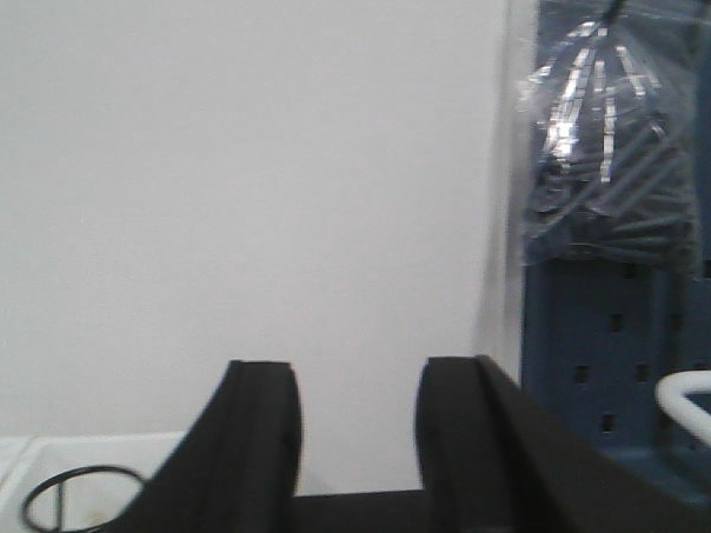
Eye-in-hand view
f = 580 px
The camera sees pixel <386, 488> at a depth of 0.655 metres.
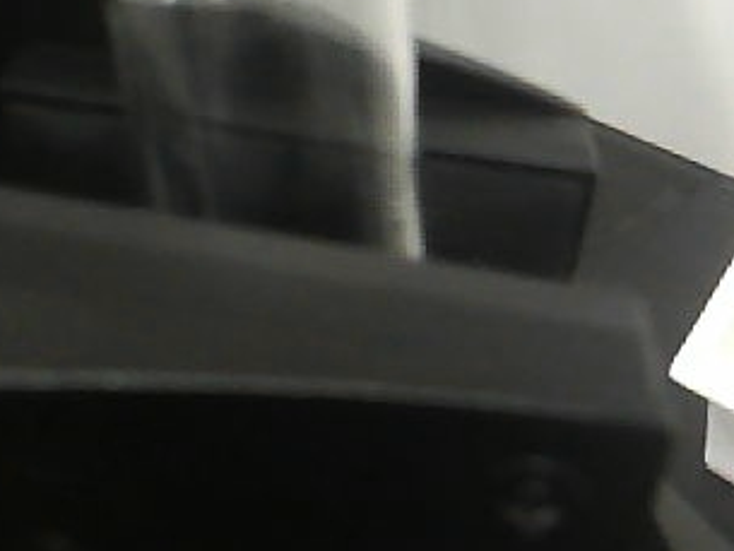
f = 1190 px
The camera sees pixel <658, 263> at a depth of 0.717 metres.
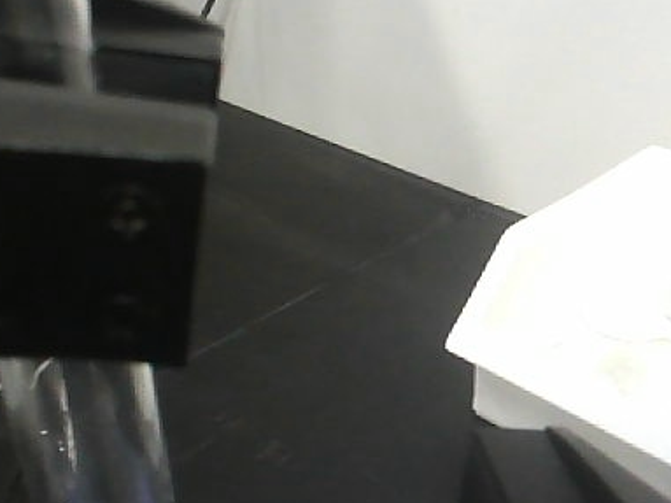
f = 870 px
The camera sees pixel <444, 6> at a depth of 0.766 metres.
